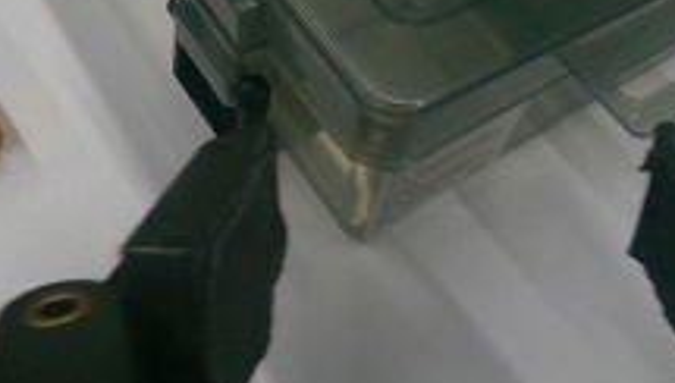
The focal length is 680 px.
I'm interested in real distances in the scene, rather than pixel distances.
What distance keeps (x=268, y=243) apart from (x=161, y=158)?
66 mm

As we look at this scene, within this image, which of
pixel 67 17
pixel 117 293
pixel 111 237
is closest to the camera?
pixel 117 293

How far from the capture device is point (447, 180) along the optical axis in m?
0.142

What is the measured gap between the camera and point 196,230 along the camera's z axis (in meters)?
0.071

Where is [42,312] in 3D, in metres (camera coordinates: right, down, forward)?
(-0.027, 0.011, 0.067)

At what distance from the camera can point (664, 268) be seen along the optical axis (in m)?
0.086

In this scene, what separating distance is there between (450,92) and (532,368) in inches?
2.37

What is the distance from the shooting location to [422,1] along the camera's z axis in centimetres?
11.3

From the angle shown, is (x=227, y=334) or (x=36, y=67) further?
(x=36, y=67)

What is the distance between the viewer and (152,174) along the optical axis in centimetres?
14.2

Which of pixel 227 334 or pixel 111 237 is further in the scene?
pixel 111 237

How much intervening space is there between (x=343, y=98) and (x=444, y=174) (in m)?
0.037

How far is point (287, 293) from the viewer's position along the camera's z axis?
0.133 m

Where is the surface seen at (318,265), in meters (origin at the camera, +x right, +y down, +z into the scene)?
(-0.003, 0.014, 0.137)

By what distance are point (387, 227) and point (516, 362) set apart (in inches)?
1.44

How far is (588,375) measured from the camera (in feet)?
0.434

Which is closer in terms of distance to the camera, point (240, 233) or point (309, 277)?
point (240, 233)

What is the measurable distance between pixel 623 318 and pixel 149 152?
0.340 ft

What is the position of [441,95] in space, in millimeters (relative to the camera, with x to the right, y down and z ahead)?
(16, -15, 103)

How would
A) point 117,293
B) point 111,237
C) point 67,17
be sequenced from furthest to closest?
point 67,17 > point 111,237 > point 117,293

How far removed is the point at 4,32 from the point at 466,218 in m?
0.109

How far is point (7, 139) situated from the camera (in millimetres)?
142

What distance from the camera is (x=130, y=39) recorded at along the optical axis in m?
0.158
